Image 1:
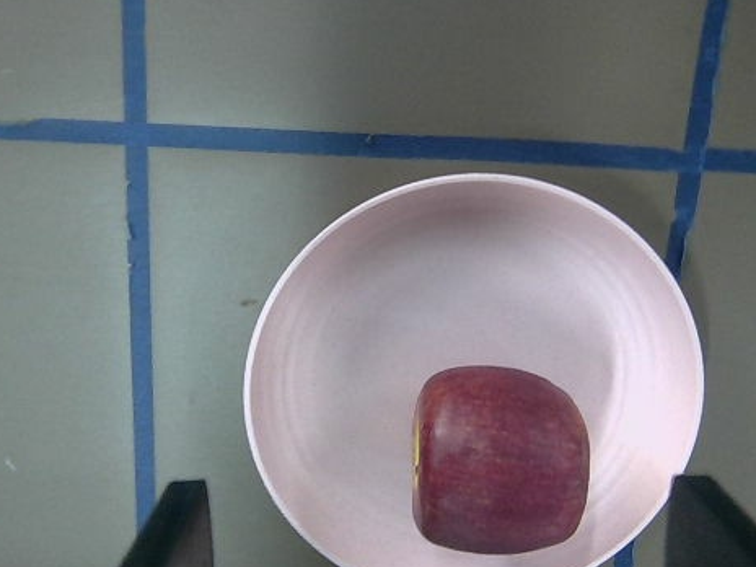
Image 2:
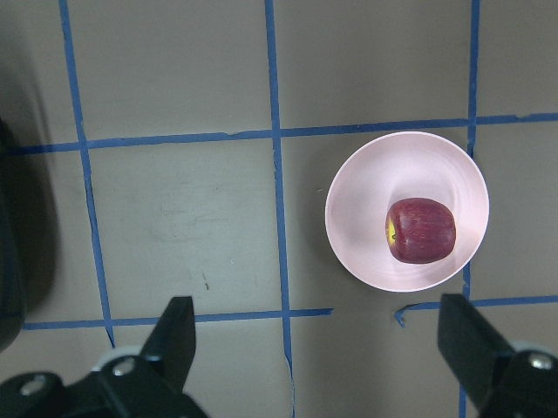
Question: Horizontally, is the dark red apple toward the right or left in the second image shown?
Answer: Right.

